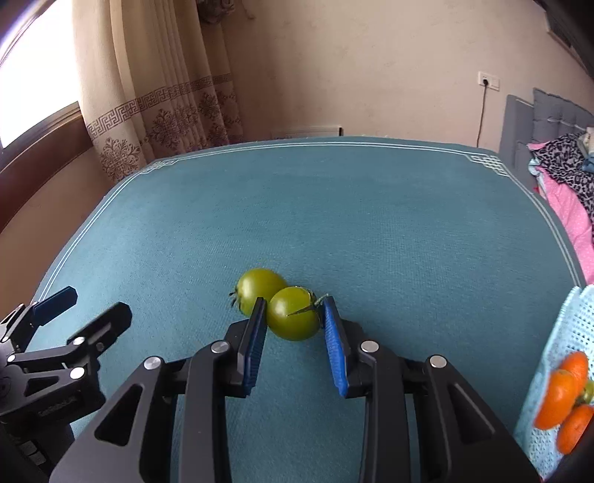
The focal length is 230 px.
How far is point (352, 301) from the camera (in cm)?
15.4
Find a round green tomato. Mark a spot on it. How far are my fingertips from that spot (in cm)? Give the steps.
Where the fingertips would meet: at (296, 308), depth ≈ 12.9 cm
Round green tomato: at (291, 326), depth ≈ 10.8 cm
Ahead = object depth - fingertip depth = 10.8 - 12.9 = -2.1 cm
Right of the fingertips ≈ -0.3 cm
Down from the fingertips ≈ 0.3 cm
Distance = sqrt(ahead^2 + right^2 + down^2) = sqrt((-2.1)^2 + (-0.3)^2 + 0.3^2) = 2.1 cm
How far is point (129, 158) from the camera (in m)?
0.469
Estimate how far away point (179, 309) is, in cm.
16.4
